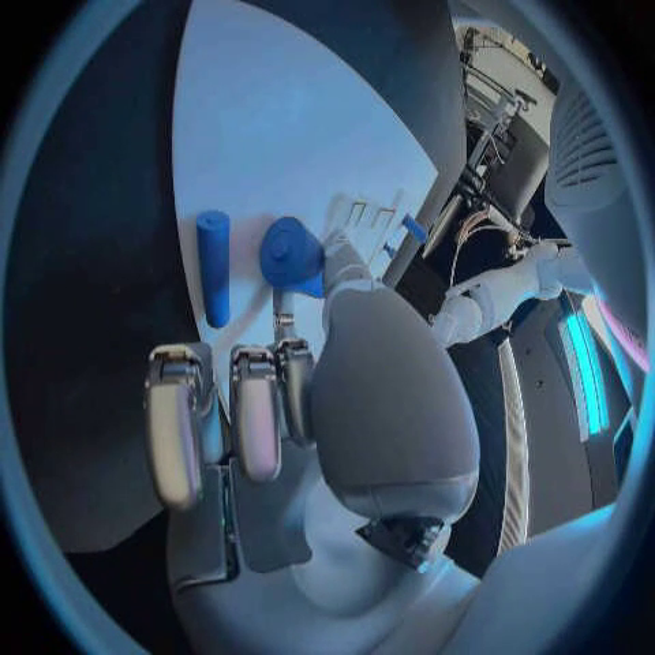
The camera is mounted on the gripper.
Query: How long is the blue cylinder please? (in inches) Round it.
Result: 2
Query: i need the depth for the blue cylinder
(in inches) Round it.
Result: 3
